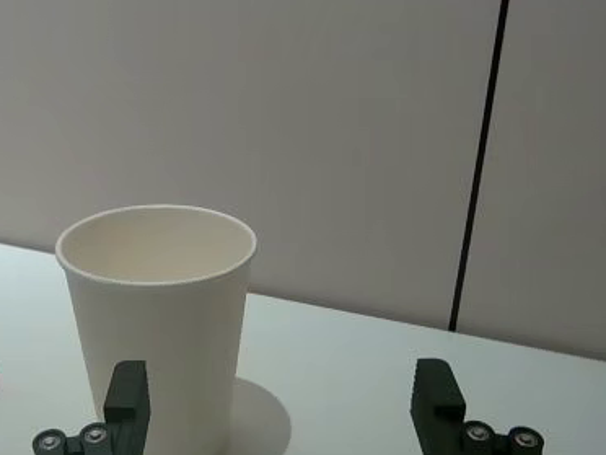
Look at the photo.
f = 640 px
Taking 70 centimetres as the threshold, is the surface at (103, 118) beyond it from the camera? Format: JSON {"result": false}
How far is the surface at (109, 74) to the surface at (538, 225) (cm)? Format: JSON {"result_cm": 30.7}
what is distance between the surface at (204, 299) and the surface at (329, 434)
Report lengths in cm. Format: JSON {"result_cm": 12.9}
